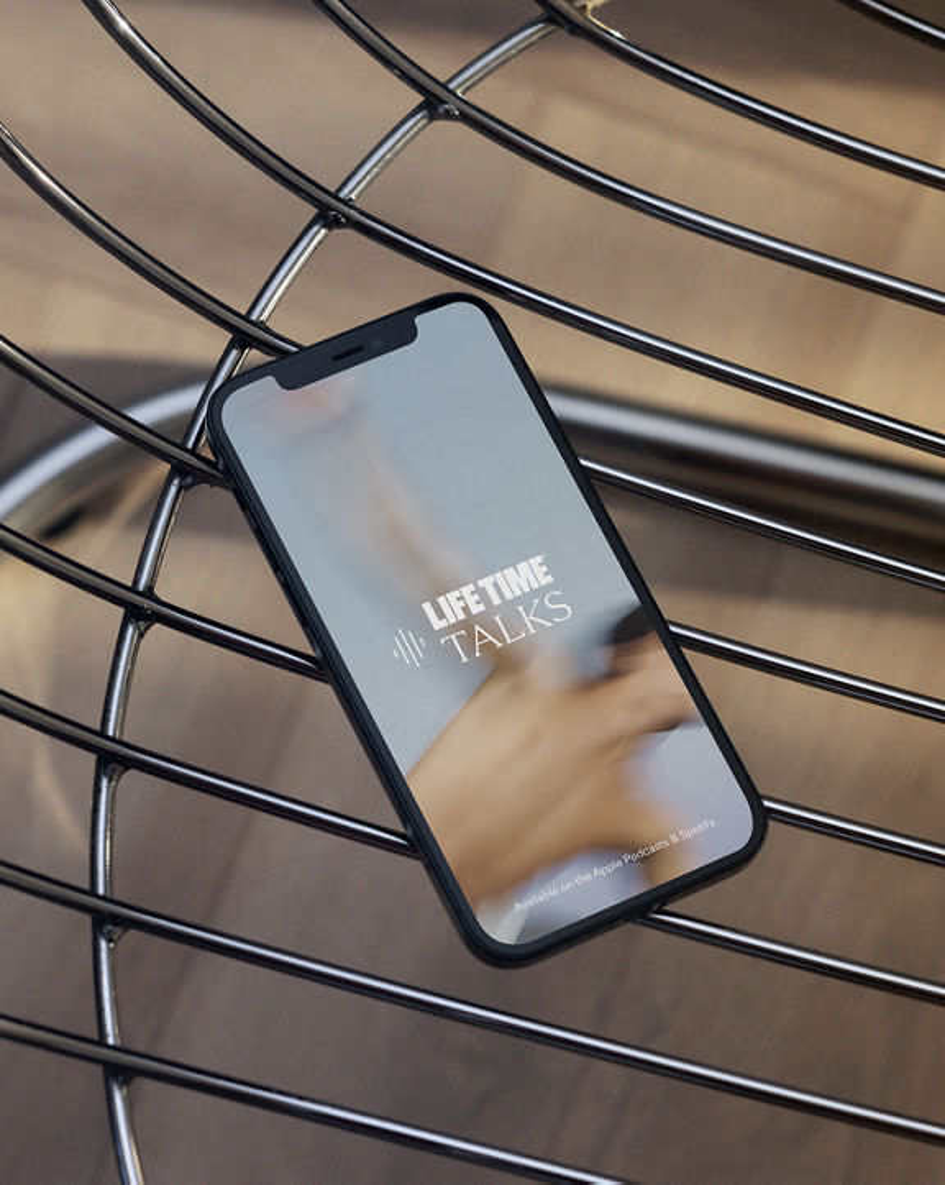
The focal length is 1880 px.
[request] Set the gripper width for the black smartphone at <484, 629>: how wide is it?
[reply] Best guess: 7.1cm.
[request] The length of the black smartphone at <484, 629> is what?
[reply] Probably 14.4cm.
